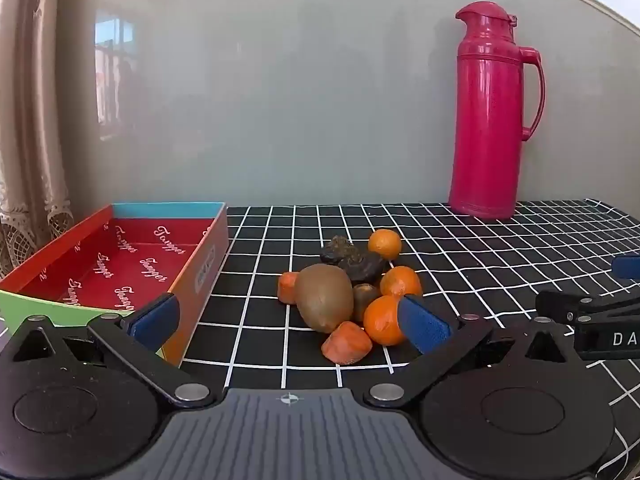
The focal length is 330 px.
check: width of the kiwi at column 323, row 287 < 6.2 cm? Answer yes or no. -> Yes.
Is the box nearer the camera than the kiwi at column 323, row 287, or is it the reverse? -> The kiwi.
